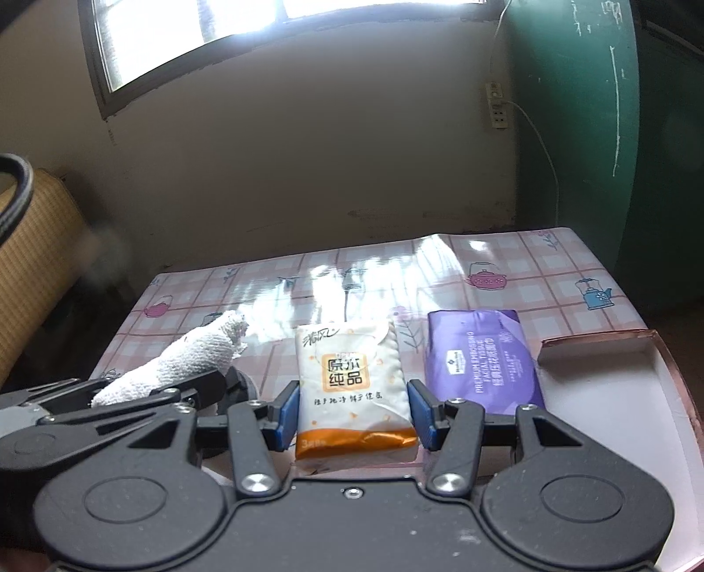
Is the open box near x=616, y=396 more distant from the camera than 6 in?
yep

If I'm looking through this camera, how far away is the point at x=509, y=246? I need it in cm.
47.0 cm

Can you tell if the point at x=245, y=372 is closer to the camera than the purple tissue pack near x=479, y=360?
nope

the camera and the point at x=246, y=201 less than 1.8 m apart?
yep

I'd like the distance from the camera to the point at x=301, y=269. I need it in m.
0.524 m

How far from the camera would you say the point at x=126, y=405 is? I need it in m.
0.103 m

